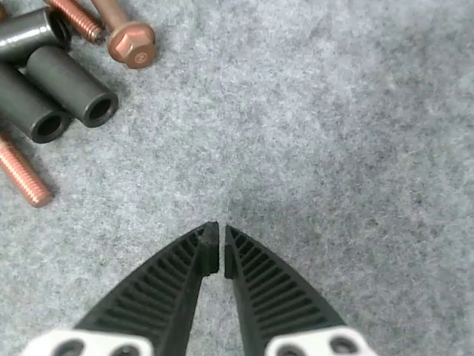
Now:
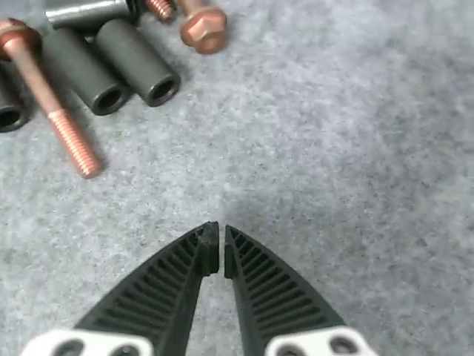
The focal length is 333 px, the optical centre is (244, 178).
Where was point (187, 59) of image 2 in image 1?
[123, 76]
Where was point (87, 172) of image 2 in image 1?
[36, 201]
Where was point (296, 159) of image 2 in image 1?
[242, 159]
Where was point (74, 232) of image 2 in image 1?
[33, 262]
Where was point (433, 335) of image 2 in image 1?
[397, 311]
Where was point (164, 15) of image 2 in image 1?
[93, 36]
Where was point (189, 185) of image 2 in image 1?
[141, 199]
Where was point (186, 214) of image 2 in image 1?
[141, 228]
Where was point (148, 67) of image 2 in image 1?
[80, 89]
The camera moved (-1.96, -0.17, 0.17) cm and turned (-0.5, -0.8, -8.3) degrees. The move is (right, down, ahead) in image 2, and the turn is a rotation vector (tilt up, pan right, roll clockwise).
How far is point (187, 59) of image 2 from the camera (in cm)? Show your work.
In image 1: (123, 76)
Lens distortion: small
With the camera's turn undone = (123, 76) rotated by (0.5, 0.8, 8.3) degrees = (144, 57)
Shift in x = 144 - 187 = -43 px
Pixels from centre = 144 - 244 = -100 px
Depth = (focal length × move right - pixels from centre × move ahead) / shift = (333 × (-1.96) - (-100) × 0.17) / (-43) = (-652.68 - (-17)) / (-43) = -635.68 / (-43) = 14.8 cm
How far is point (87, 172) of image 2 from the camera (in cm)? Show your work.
In image 1: (36, 201)
Lens distortion: small
With the camera's turn undone = (36, 201) rotated by (0.5, 0.8, 8.3) degrees = (42, 168)
Shift in x = 42 - 87 = -45 px
Pixels from centre = 42 - 244 = -202 px
Depth = (focal length × move right - pixels from centre × move ahead) / shift = (333 × (-1.96) - (-202) × 0.17) / (-45) = (-652.68 - (-34.34)) / (-45) = -618.34 / (-45) = 13.7 cm
